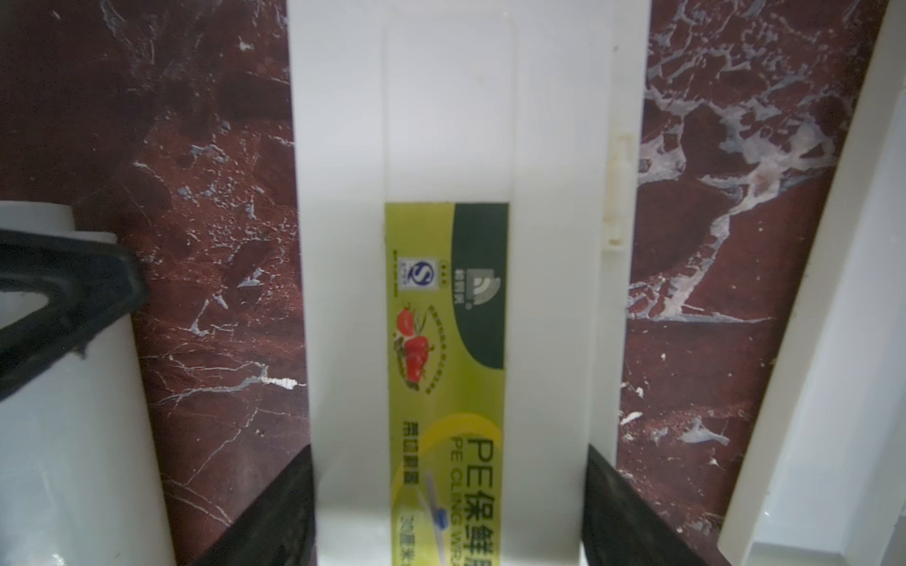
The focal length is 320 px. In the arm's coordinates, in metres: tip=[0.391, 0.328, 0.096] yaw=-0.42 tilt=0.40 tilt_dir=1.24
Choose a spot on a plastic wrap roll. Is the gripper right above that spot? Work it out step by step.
Plastic wrap roll: at (83, 513)
Going straight down, the gripper lands at: (447, 460)
Error right in the image ≈ -0.168 m
Error up in the image ≈ -0.053 m
Image right, in the arm's axes = (cos(yaw), sin(yaw)) = (cos(-0.42), sin(-0.42)) = (0.913, -0.408)
Image up, in the arm's axes = (-sin(yaw), cos(yaw)) = (0.408, 0.913)
Move = error right × image right + error up × image up = -0.168 × (0.913, -0.408) + (-0.053) × (0.408, 0.913) = (-0.175, 0.020) m
Goal = tip + move = (0.391, 0.328) + (-0.175, 0.020) = (0.216, 0.348) m
Length of the move = √((-0.175)² + 0.020²) = 0.176 m
Lined up (within 0.02 m)? 0.176 ≥ 0.02, so no
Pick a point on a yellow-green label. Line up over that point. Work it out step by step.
Yellow-green label: at (445, 238)
Going straight down, the gripper lands at: (447, 460)
Error right in the image ≈ 0.000 m
Error up in the image ≈ 0.061 m
Image right, in the arm's axes = (cos(yaw), sin(yaw)) = (cos(-0.42), sin(-0.42)) = (0.913, -0.408)
Image up, in the arm's axes = (-sin(yaw), cos(yaw)) = (0.408, 0.913)
Move = error right × image right + error up × image up = 0.000 × (0.913, -0.408) + 0.061 × (0.408, 0.913) = (0.025, 0.056) m
Goal = tip + move = (0.391, 0.328) + (0.025, 0.056) = (0.416, 0.384) m
Length of the move = √(0.025² + 0.056²) = 0.061 m
Lined up before moving (within 0.02 m)? 0.061 ≥ 0.02, so no
